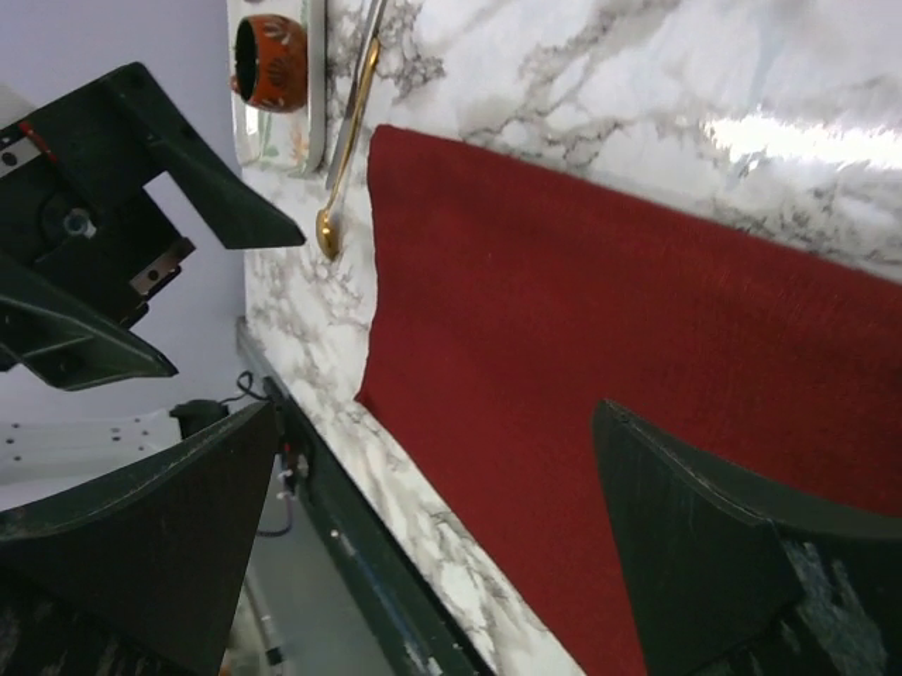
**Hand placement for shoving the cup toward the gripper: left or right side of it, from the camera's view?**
Left.

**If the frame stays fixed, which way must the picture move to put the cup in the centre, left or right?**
Right.

